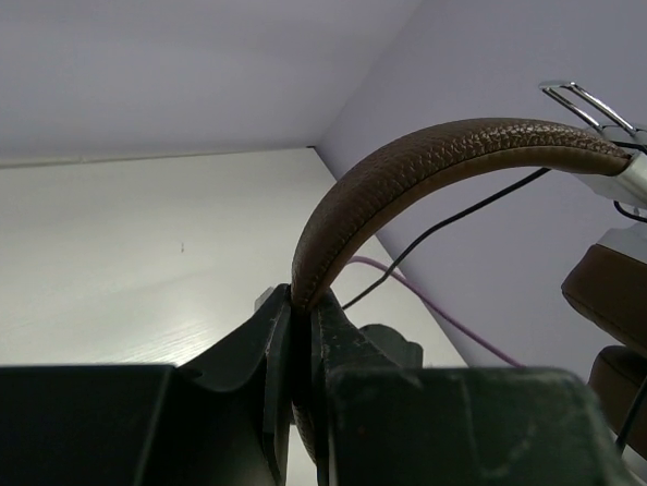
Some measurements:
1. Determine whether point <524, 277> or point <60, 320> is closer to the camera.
point <60, 320>
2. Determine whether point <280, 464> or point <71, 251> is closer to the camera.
point <280, 464>
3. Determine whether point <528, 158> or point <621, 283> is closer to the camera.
point <528, 158>
